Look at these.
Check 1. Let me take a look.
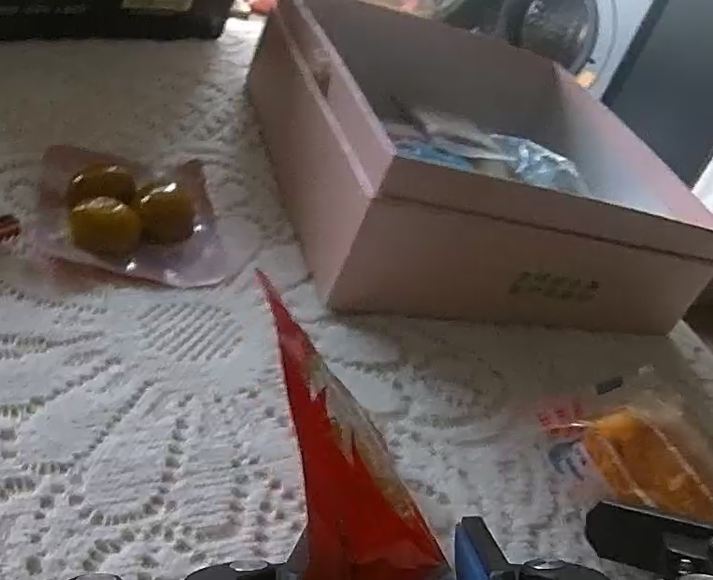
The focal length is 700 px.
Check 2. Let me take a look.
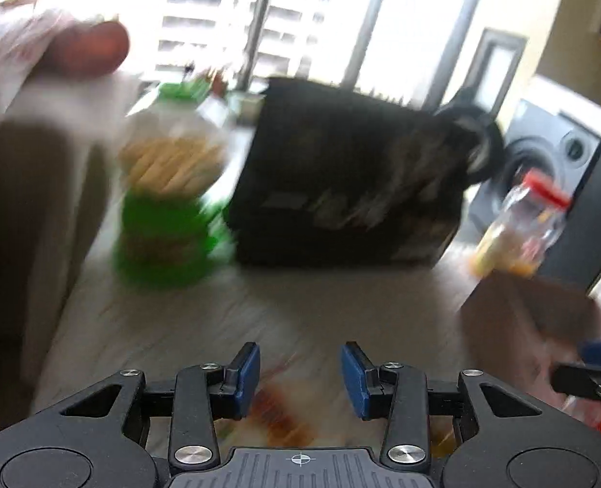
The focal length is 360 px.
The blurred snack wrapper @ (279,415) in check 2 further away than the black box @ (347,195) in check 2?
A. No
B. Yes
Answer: A
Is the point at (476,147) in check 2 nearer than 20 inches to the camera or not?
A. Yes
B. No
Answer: A
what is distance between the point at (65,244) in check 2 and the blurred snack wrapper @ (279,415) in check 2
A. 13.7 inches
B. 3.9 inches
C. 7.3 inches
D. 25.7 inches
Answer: C
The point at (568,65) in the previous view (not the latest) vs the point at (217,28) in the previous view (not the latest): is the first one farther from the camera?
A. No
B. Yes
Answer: B
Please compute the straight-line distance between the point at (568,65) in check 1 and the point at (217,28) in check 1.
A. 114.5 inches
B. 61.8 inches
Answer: B
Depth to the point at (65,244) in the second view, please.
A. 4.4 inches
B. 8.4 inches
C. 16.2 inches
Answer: B
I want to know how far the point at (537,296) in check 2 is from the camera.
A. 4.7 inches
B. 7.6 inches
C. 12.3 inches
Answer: C
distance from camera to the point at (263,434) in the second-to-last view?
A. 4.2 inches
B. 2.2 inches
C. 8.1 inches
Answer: C
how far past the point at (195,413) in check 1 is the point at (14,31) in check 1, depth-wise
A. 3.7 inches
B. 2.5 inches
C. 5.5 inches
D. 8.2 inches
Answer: C
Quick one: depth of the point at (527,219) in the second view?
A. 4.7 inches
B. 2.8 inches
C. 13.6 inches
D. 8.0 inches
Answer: C
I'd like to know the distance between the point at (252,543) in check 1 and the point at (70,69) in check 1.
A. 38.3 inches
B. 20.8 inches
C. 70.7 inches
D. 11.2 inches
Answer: D
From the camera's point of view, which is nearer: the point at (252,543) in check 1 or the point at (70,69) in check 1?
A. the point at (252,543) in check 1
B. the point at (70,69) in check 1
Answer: A
